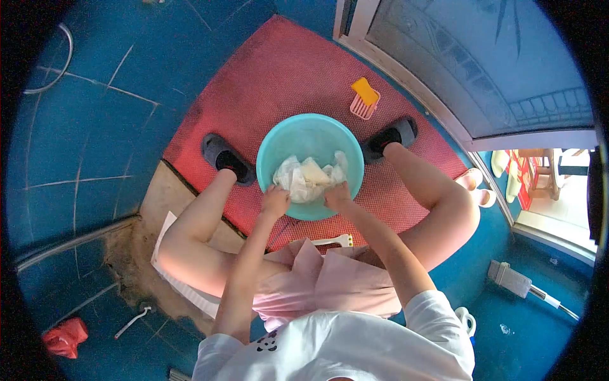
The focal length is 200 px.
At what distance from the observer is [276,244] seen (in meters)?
0.756

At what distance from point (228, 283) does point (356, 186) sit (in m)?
0.457

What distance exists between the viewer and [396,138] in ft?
2.114

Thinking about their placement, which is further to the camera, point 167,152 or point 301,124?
point 167,152

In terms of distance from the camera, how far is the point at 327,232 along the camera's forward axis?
2.471 ft

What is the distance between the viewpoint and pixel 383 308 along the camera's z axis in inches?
15.37

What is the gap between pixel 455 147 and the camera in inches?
25.26

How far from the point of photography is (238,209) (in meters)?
0.729

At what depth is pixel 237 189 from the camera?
722 millimetres

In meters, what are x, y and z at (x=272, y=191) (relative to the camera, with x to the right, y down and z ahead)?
(-0.090, -0.009, 0.556)

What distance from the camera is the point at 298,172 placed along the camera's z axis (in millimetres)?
612

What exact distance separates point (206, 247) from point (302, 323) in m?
0.305

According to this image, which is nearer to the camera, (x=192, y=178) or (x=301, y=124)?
(x=301, y=124)

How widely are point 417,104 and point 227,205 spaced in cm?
86.4

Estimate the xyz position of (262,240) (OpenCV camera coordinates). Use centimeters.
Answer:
(-9.9, 10.8, 44.9)

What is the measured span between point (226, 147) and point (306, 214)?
1.324ft

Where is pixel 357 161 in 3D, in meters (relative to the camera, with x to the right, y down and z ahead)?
(0.164, -0.103, 0.583)

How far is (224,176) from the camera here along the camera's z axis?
58.4cm

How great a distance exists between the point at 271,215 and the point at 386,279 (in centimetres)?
32.6

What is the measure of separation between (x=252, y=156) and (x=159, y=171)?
0.468 metres
